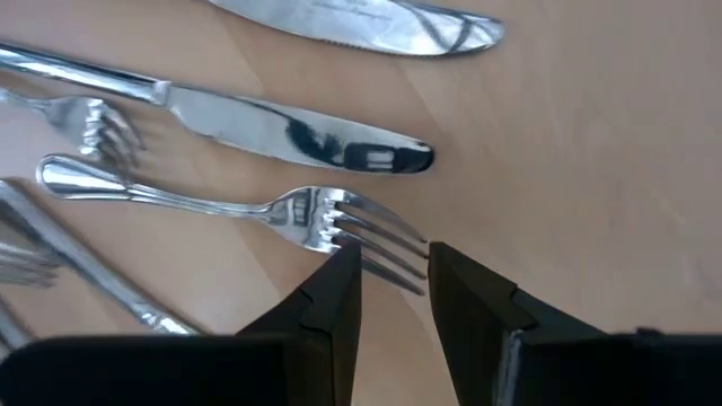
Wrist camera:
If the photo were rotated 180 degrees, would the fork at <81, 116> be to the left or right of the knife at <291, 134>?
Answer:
right
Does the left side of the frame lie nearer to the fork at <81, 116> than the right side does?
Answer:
yes
